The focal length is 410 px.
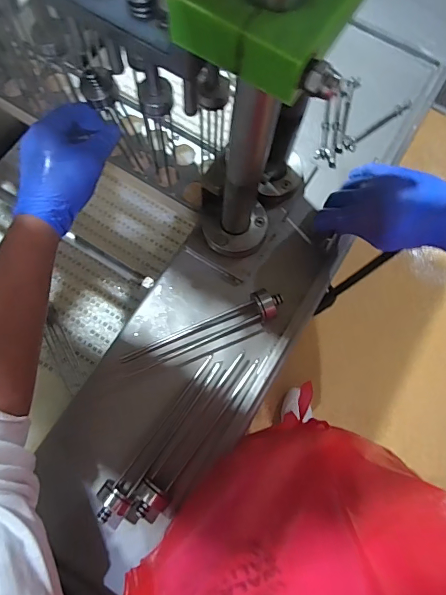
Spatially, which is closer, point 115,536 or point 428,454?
point 115,536

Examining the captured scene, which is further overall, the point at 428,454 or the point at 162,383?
the point at 428,454

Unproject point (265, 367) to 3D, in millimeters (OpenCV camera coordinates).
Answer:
(48, 81, 466)

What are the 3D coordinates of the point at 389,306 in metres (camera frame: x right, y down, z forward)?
(0.611, 0.035, 1.485)

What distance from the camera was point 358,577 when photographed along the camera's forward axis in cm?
22.9

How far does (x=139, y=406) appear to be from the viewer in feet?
1.497

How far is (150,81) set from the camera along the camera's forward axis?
385 mm

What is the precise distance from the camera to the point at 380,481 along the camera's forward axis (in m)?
0.344

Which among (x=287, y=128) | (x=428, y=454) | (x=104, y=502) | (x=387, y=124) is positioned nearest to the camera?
(x=104, y=502)

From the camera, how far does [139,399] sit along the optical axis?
45.9 cm

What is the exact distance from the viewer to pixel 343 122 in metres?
0.566

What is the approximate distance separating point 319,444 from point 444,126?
6.331 feet

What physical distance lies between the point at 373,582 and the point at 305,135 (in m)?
0.504

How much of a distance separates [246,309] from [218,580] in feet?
0.923

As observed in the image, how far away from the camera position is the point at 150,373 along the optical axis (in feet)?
1.527

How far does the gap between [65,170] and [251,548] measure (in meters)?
0.356

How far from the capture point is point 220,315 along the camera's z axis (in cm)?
48.1

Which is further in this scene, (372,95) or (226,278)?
(372,95)

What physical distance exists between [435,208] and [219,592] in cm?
36.0

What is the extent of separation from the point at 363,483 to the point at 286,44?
322 millimetres

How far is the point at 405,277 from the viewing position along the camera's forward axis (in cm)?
149.7

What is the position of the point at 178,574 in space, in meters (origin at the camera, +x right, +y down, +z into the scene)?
(-0.028, 0.178, 0.260)

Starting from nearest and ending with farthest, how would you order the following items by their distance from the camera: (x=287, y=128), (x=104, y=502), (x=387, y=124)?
(x=104, y=502)
(x=287, y=128)
(x=387, y=124)
